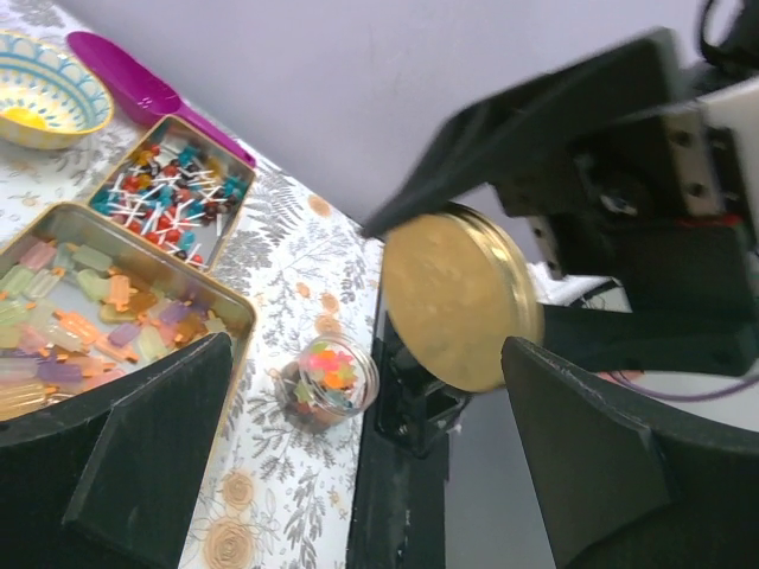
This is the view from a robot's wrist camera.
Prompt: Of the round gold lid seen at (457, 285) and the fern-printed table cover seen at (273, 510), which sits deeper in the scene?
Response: The fern-printed table cover.

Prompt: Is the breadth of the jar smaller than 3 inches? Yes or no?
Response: No.

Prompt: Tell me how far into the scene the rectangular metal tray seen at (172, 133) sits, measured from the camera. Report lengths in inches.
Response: About 21 inches.

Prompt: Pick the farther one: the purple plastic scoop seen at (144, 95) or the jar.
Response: The purple plastic scoop.

